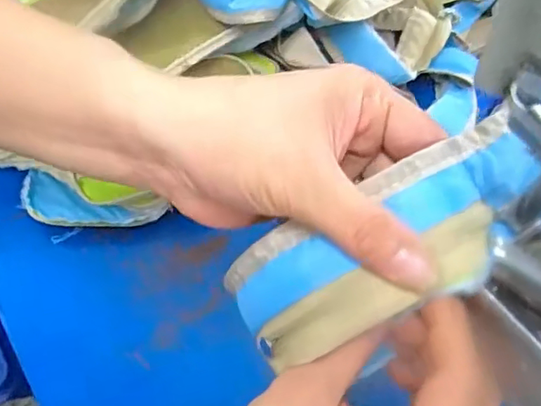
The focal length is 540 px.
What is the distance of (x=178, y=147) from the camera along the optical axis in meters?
0.205

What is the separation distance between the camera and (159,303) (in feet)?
1.604

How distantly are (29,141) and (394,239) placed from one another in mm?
171

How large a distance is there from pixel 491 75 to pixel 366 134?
74mm

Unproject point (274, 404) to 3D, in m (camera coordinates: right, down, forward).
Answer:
(0.002, 0.080, 0.213)

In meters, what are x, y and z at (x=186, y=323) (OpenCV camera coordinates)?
(-0.073, 0.105, 0.472)

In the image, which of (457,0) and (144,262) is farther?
(457,0)

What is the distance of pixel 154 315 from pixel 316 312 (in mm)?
298

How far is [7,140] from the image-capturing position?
25.8 cm

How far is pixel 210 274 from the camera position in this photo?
495mm

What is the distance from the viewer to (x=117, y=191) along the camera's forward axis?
503 millimetres

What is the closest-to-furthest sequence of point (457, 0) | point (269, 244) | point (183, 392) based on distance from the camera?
point (269, 244)
point (183, 392)
point (457, 0)

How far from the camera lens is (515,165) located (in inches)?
9.14

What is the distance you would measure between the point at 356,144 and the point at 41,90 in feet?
0.445

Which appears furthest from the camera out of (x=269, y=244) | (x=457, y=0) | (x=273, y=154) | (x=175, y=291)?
(x=457, y=0)

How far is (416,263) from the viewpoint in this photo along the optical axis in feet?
0.656

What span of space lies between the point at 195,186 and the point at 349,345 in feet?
0.296

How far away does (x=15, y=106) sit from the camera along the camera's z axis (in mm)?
239

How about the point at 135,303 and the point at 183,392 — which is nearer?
the point at 183,392

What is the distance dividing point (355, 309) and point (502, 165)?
93mm

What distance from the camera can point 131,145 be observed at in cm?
22.2

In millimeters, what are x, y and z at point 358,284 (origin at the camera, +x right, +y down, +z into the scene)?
(35, 32, 213)

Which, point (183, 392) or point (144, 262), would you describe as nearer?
point (183, 392)
